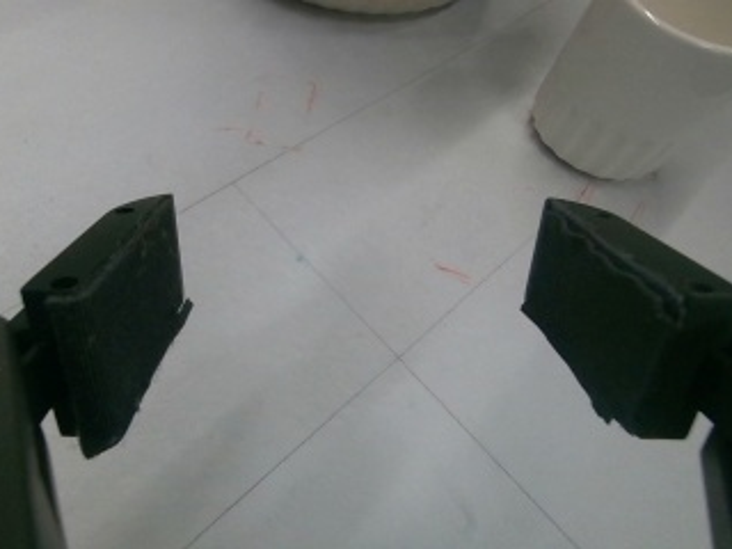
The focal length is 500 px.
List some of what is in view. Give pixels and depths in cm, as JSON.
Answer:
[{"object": "cup", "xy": [653, 85], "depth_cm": 18.4}]

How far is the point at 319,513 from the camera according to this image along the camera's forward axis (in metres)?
0.141

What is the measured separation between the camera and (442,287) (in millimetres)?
187

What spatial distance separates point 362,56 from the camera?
0.243 meters

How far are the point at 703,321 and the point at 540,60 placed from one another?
0.751 ft

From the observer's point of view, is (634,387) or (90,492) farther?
(90,492)

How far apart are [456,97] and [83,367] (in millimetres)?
214

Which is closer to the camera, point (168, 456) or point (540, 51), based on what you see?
point (168, 456)

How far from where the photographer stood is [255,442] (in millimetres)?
146

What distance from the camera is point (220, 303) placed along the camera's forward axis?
16.6cm

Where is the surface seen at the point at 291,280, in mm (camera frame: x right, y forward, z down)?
(-27, 176, 2)

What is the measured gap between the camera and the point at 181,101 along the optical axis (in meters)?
0.207

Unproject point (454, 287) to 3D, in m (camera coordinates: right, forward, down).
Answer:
(0.032, 0.188, 0.005)

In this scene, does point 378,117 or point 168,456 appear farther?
point 378,117

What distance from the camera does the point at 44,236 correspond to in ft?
0.538

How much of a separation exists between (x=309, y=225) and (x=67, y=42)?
0.470 feet

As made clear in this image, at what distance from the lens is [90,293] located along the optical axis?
2.74 inches

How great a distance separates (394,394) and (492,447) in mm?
35
